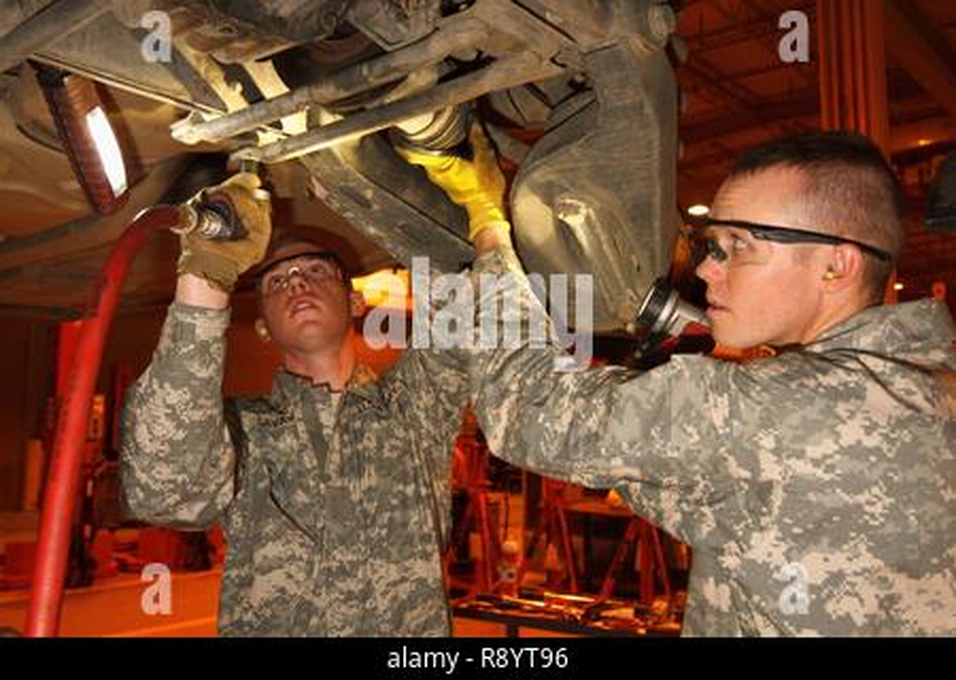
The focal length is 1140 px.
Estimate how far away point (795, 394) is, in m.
1.361
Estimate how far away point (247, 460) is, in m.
1.951
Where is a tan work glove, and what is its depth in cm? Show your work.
Location: (230, 251)
Endpoints: (207, 279), (258, 177)
Apparent size = √((258 - 207)² + (279 - 177)²) = 114 px
Real size ≈ 16.8 cm
Depth = focal length · real size / apparent size = 1140 · 16.8 / 114 = 168.0 cm
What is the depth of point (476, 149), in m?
1.780
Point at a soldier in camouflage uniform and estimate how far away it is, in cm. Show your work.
Location: (298, 449)
Endpoints: (209, 194), (383, 632)
Apparent size = √((383 - 209)² + (632 - 194)²) = 471 px
Real size ≈ 80.2 cm
Depth = focal length · real size / apparent size = 1140 · 80.2 / 471 = 194.1 cm
